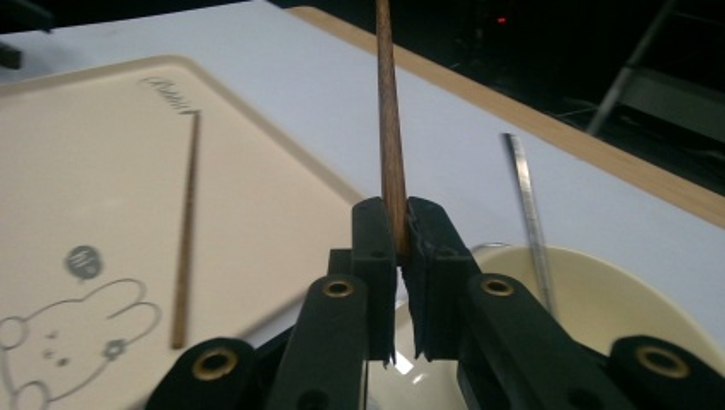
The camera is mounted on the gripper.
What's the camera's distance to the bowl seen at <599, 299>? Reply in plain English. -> I'd say 19.6 centimetres.
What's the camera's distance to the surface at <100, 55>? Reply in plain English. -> I'd say 46.2 centimetres.
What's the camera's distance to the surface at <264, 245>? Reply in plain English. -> I'd say 26.5 centimetres.
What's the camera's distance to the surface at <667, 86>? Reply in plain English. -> I'd say 133.6 centimetres.
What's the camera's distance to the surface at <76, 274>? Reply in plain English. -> I'd say 23.4 centimetres.
